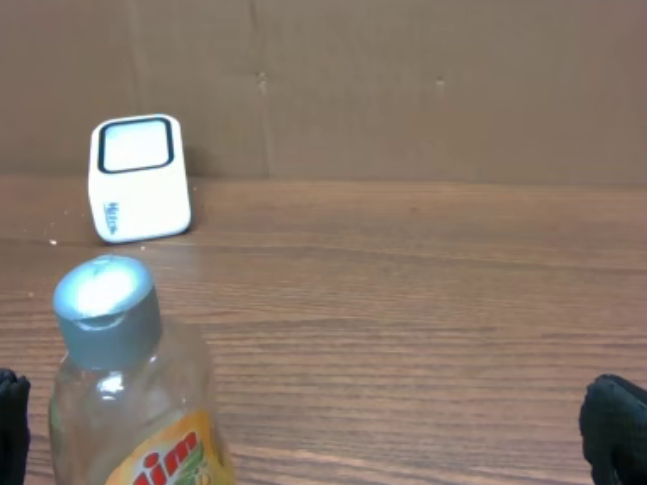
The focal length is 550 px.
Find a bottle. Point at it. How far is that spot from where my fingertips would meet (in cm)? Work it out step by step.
Where the fingertips would meet: at (317, 401), depth ≈ 9.5 cm
Bottle: at (140, 453), depth ≈ 18.2 cm
Ahead = object depth − fingertip depth = 18.2 − 9.5 = 8.7 cm
Right of the fingertips ≈ -5.9 cm
Down from the fingertips ≈ 5.0 cm
Distance = √(ahead² + right² + down²) = √(8.7² + (-5.9)² + 5.0²) = 11.6 cm
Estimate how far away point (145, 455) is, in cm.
18.3
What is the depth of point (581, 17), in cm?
52.3
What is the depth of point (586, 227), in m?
0.517
